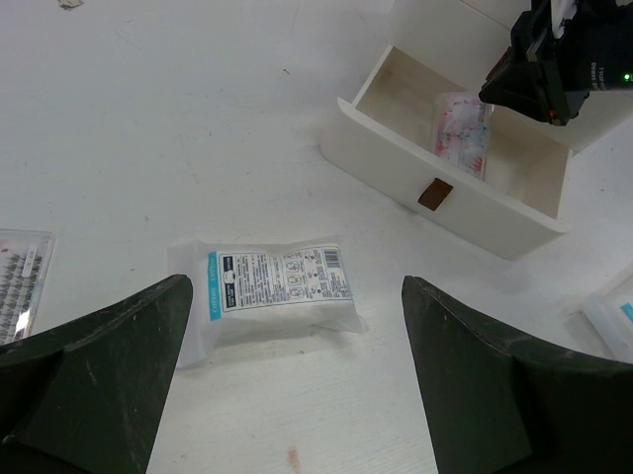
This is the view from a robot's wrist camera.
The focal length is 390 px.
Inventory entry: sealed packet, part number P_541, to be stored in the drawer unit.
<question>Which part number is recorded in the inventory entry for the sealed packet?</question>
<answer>P_541</answer>
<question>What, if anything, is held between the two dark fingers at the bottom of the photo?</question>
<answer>Nothing is held between the two dark fingers.</answer>
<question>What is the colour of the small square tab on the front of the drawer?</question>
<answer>The tab is brown.</answer>
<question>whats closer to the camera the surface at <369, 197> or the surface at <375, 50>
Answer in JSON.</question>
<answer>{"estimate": "surface at <369, 197>"}</answer>
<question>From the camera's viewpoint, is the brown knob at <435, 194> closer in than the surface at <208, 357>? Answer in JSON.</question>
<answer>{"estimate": false}</answer>
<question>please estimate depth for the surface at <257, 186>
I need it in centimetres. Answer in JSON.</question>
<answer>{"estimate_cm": 41.2}</answer>
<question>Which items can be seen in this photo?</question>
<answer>The photo shows clear plastic packages, a white box with an open drawer, a clear case at the left edge, black gripper fingers and part of another black device.</answer>
